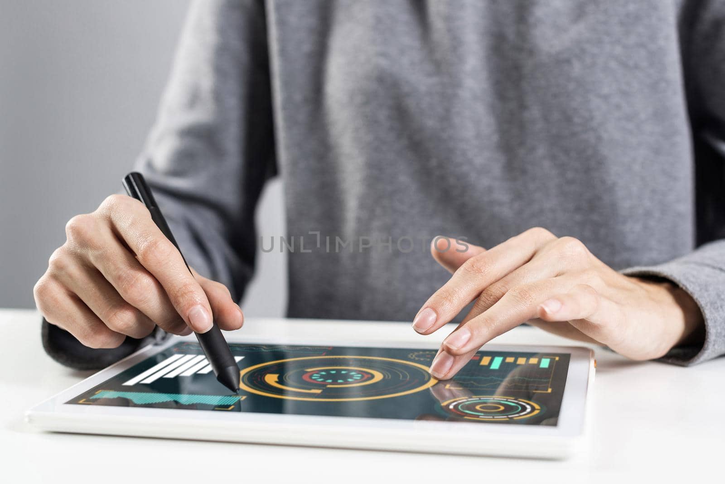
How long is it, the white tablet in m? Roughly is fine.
0.25
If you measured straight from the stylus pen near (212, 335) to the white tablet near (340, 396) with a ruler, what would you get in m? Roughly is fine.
0.08
